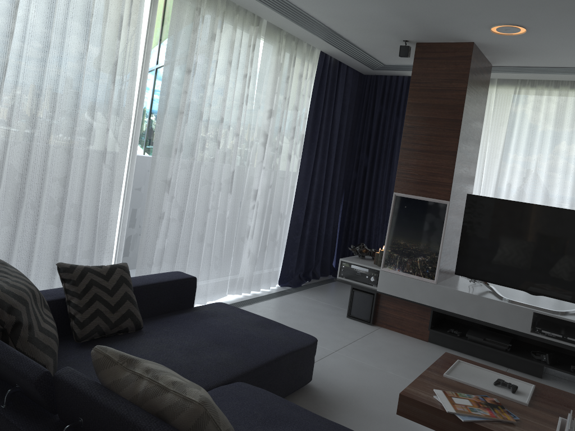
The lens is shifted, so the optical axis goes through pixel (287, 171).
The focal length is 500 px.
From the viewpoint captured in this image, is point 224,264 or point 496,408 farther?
point 224,264

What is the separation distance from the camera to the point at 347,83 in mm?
5917

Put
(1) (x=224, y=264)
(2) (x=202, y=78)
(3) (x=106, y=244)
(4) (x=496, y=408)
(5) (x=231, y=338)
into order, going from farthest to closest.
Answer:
(1) (x=224, y=264) → (2) (x=202, y=78) → (3) (x=106, y=244) → (5) (x=231, y=338) → (4) (x=496, y=408)

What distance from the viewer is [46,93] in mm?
2954

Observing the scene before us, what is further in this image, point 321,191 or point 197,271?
point 321,191

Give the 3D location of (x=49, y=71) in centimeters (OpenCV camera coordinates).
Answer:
(-142, -59, 295)

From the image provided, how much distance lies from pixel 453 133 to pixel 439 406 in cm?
248

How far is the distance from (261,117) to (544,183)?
303cm

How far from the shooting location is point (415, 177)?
14.2ft

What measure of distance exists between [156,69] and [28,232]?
4.99 ft

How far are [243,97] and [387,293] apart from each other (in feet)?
6.95

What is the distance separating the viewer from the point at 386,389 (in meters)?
3.14

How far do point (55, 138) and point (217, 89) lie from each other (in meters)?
1.43

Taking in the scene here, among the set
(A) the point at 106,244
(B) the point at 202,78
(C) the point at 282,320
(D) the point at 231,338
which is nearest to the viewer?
(D) the point at 231,338

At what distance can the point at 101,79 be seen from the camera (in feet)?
10.7

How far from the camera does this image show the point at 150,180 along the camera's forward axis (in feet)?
11.8

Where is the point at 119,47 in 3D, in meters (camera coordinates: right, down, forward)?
(-1.12, -0.83, 3.32)

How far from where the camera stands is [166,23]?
3.82 meters

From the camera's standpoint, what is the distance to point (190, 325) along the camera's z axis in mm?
2837

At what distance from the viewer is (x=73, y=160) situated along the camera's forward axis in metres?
3.17

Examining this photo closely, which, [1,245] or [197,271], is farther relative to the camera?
[197,271]

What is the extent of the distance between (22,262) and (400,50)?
11.1 ft

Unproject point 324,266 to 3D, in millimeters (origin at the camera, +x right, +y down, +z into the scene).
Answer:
(456, 1162, 6061)
